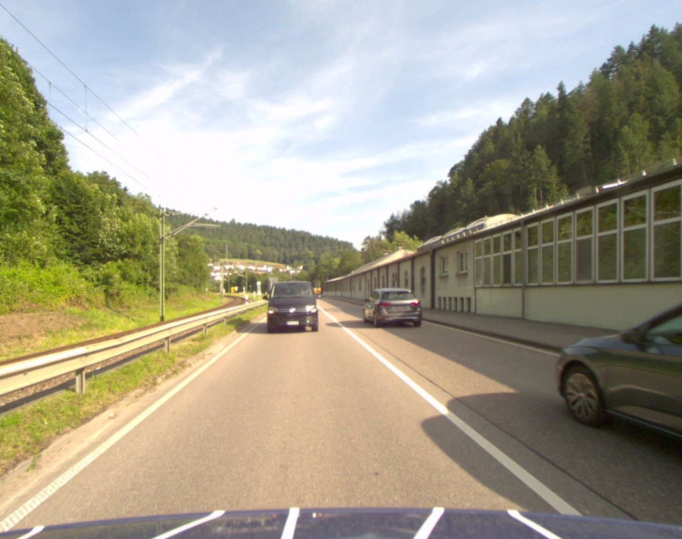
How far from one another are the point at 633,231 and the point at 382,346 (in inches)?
295

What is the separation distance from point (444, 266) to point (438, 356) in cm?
1947

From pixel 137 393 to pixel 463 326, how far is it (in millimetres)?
11780

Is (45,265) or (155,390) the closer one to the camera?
(155,390)

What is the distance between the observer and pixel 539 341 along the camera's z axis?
11.1 m

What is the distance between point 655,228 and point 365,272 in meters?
47.9

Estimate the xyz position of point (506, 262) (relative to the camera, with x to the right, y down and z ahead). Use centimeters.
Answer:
(704, -24, 1952)

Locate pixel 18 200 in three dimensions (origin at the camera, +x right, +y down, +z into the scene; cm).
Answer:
(-2022, -427, 2476)

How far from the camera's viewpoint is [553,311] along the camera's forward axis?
1608cm

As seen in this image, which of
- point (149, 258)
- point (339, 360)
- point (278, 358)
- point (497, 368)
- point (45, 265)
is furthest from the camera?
point (149, 258)

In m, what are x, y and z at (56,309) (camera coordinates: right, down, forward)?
(-17.18, 2.40, 23.75)

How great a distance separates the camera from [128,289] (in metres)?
37.5

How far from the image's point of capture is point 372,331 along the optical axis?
1565 cm

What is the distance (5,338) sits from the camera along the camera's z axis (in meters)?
15.1

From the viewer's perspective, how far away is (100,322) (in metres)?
24.3

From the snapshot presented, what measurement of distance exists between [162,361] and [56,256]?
35238 mm

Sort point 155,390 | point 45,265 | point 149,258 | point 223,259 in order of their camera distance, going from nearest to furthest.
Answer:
1. point 155,390
2. point 45,265
3. point 149,258
4. point 223,259

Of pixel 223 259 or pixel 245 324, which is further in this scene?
pixel 223 259

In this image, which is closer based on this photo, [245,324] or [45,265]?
[245,324]

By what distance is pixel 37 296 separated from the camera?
22.4 meters

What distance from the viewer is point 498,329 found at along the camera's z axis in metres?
14.3

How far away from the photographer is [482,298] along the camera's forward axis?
21956 mm

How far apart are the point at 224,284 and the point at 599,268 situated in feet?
230
